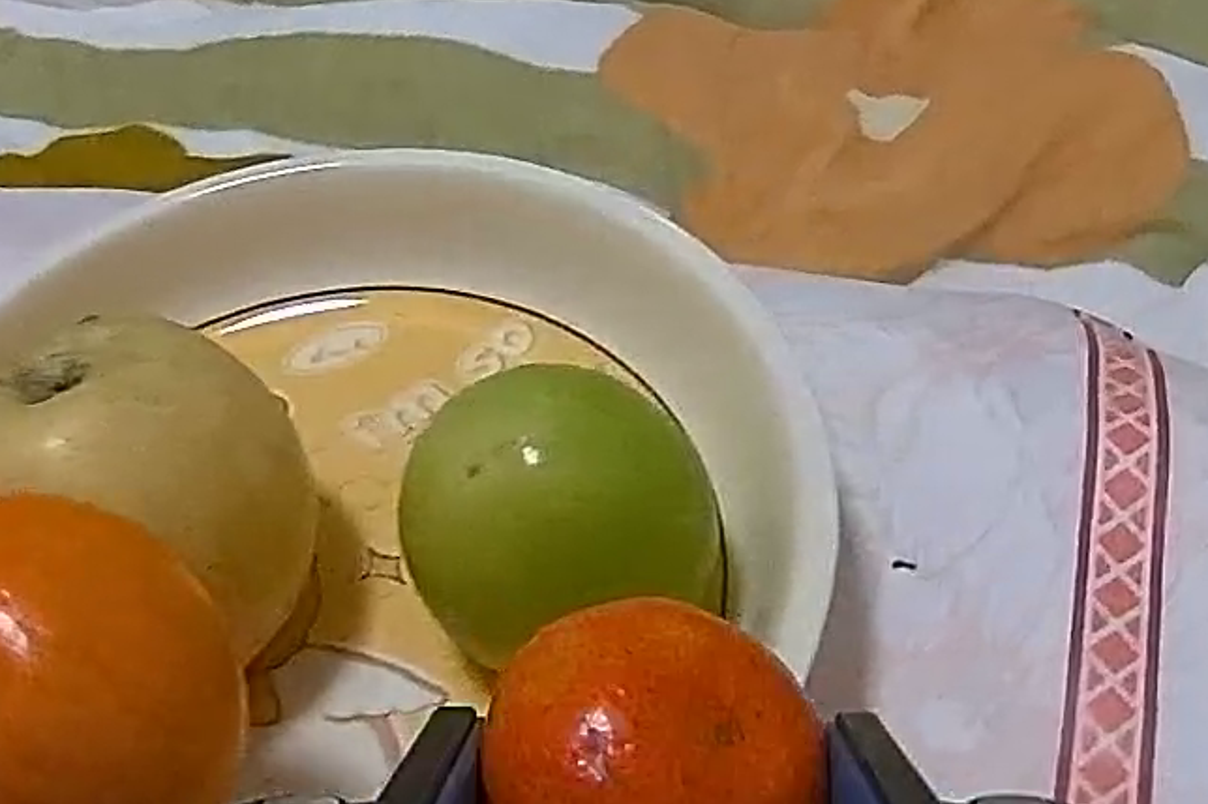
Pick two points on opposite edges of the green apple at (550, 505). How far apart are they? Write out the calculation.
Actual size ≈ 5.2 cm
Endpoints: (402, 543), (704, 466)
Size in pixels = √((704 - 402)² + (543 - 466)²) = 312 px
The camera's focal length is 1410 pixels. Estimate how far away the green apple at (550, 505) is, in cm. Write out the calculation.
Depth = focal length × actual size / size in pixels = 1410 × 5.2 / 312 = 23.5 cm
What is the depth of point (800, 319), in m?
0.315
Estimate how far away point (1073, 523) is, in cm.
27.0
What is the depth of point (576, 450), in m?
0.221
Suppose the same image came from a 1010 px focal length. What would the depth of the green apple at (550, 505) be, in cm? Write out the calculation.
Depth = focal length × actual size / size in pixels = 1010 × 5.2 / 312 = 16.8 cm
